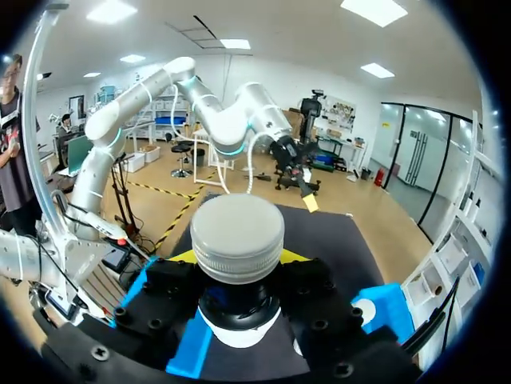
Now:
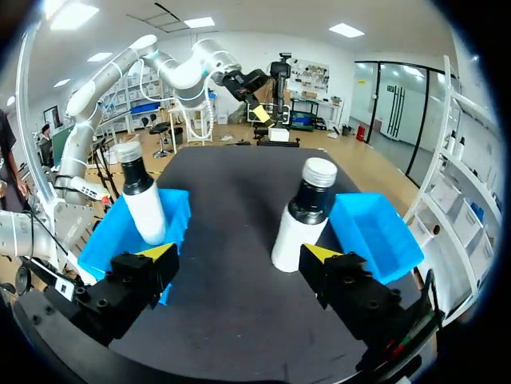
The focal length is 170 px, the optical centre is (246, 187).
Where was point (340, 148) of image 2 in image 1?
[357, 193]
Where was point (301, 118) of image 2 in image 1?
[323, 157]
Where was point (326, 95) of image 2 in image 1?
[350, 135]
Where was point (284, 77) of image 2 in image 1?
[314, 115]
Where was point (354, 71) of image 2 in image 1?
[380, 112]
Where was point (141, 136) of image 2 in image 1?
[162, 149]
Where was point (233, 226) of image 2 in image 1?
hidden
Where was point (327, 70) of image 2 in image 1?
[354, 109]
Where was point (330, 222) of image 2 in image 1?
hidden
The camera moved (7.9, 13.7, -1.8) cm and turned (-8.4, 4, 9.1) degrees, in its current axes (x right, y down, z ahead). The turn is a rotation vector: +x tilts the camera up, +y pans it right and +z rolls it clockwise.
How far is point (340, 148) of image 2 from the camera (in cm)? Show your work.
Same point in image 1: (357, 193)
Lens distortion: too large to triangulate
Depth by eye ≈ 300.3 cm
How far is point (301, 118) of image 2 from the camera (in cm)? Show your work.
Same point in image 1: (323, 157)
Lens distortion: too large to triangulate
Depth by eye ≈ 383.2 cm
